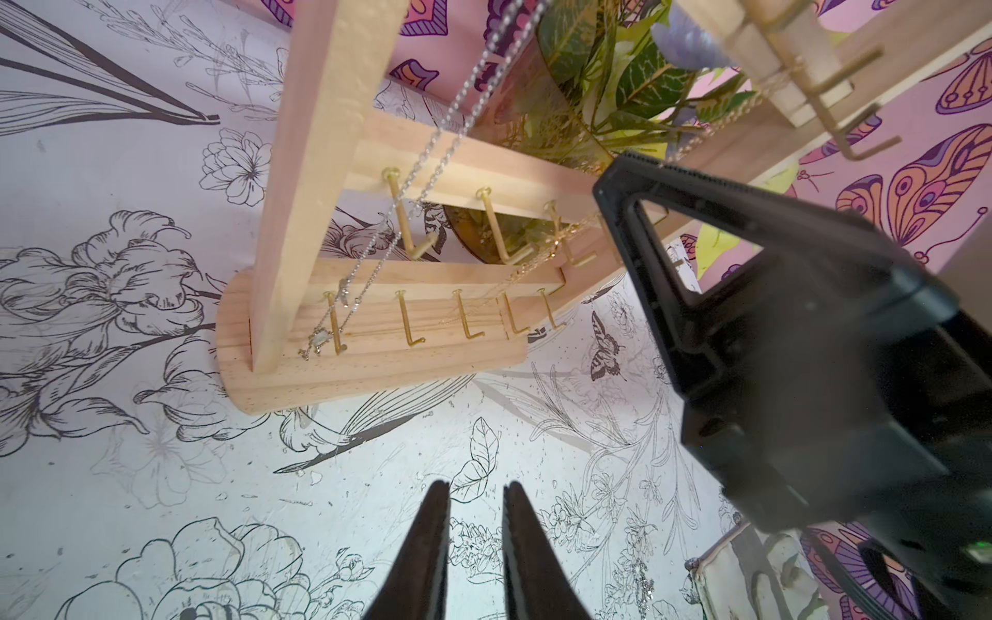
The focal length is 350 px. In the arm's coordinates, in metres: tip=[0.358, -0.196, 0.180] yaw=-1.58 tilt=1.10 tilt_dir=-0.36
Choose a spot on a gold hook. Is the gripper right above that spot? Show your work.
Gold hook: pixel (483, 192)
Where the gripper would land: (330, 511)
Error right in the picture ~ -0.004 m
Error up in the picture ~ 0.101 m
Picture right, in the arm's axes = (cos(yaw), sin(yaw)) = (cos(-1.58), sin(-1.58)) = (-0.009, -1.000)
Picture up, in the arm's axes = (-sin(yaw), cos(yaw)) = (1.000, -0.009)
Move = error right * picture right + error up * picture up = -0.004 * (-0.009, -1.000) + 0.101 * (1.000, -0.009) = (0.101, 0.003) m
Target = tip + move = (0.358, -0.196) + (0.101, 0.003) = (0.459, -0.193) m
Distance to move = sqrt(0.101**2 + 0.003**2) = 0.101 m
Lined up (within 0.02 m)? 0.101 >= 0.02, so no
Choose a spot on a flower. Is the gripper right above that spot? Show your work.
Flower: pixel (235, 158)
Where the gripper would land: (330, 511)
Error right in the picture ~ -0.116 m
Error up in the picture ~ 0.220 m
Picture right, in the arm's axes = (cos(yaw), sin(yaw)) = (cos(-1.58), sin(-1.58)) = (-0.009, -1.000)
Picture up, in the arm's axes = (-sin(yaw), cos(yaw)) = (1.000, -0.009)
Move = error right * picture right + error up * picture up = -0.116 * (-0.009, -1.000) + 0.220 * (1.000, -0.009) = (0.221, 0.114) m
Target = tip + move = (0.358, -0.196) + (0.221, 0.114) = (0.579, -0.082) m
Distance to move = sqrt(0.221**2 + 0.114**2) = 0.249 m
Lined up (within 0.02 m)? 0.249 >= 0.02, so no
